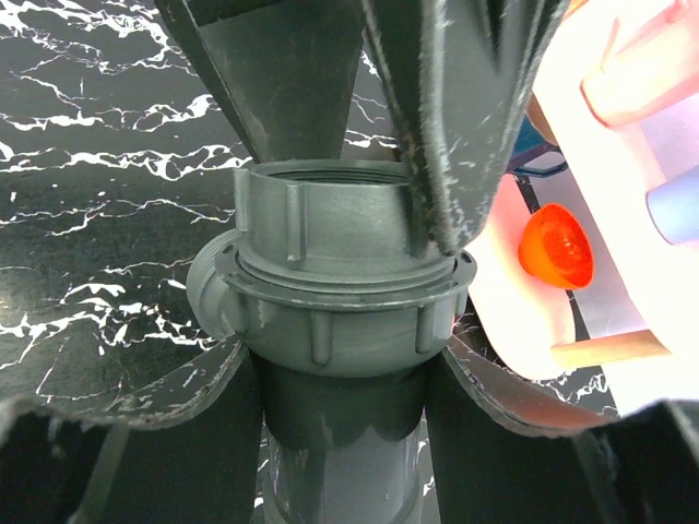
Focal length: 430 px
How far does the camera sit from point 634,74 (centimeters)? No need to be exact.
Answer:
37 centimetres
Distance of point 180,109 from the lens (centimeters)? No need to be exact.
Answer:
39 centimetres
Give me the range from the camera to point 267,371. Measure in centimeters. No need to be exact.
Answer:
11 centimetres
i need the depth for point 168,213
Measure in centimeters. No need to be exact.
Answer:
35 centimetres
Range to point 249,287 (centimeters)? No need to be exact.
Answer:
10 centimetres
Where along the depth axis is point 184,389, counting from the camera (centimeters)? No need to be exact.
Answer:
8 centimetres
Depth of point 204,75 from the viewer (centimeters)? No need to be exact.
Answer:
12 centimetres
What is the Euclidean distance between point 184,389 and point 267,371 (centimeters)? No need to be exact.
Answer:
3 centimetres
